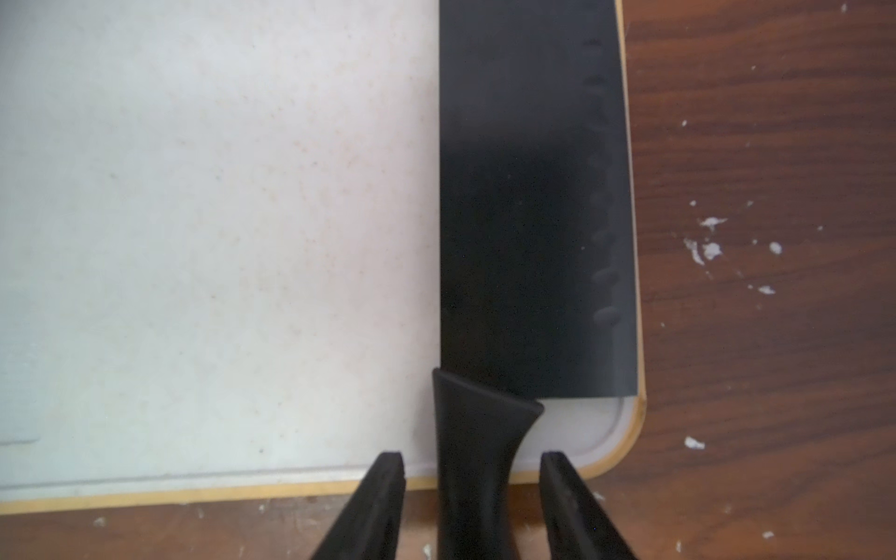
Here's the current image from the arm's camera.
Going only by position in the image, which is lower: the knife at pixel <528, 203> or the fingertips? the fingertips
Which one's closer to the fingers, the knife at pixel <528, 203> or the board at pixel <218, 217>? knife
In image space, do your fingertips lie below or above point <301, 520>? above
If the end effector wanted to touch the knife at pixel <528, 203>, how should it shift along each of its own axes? right 24 mm, up 62 mm, forward 46 mm
